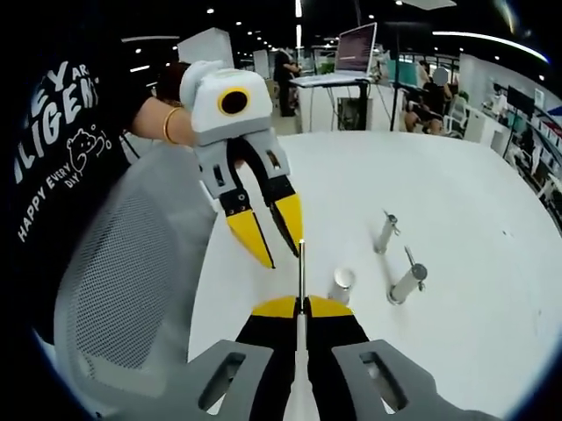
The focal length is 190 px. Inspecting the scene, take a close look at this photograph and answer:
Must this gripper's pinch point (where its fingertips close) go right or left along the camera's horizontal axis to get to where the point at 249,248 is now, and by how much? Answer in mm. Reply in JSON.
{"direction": "left", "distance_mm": 35}

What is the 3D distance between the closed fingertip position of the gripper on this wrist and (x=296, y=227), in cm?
5.5

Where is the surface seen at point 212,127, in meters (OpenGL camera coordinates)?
(-0.070, 0.077, -0.142)

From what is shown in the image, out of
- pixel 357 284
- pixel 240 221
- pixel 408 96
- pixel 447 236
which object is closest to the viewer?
pixel 240 221

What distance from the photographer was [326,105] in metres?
1.707

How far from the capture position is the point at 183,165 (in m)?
0.321

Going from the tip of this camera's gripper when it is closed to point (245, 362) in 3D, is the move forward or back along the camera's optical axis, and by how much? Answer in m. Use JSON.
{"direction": "back", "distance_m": 0.081}

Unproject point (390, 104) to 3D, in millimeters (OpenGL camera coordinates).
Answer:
(1070, 1198, -1570)

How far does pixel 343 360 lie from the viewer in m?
0.045

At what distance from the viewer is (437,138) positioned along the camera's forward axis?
51.3 centimetres

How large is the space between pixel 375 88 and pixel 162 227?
2.174 meters

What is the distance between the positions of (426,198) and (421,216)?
2.26 inches

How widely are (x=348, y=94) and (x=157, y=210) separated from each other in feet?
6.596

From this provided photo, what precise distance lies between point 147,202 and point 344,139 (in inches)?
20.15

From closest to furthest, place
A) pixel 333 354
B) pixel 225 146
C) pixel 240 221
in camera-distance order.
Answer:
pixel 333 354, pixel 240 221, pixel 225 146

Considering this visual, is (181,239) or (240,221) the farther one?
(181,239)

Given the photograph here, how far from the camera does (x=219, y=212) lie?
32.6cm

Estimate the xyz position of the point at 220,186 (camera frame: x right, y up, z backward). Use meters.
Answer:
(-0.060, 0.024, -0.147)

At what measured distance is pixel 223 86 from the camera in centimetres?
11.4

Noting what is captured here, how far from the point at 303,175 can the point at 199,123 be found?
26.8 cm

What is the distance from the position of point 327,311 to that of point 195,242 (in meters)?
0.307

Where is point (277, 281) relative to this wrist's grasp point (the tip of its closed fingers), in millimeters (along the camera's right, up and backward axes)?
(-23, -22, -96)

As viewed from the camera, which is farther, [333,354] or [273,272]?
[273,272]

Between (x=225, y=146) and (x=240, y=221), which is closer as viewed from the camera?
(x=240, y=221)

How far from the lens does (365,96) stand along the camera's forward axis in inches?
27.38

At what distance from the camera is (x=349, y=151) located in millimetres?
441

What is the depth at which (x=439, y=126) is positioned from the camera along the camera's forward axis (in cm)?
148.5
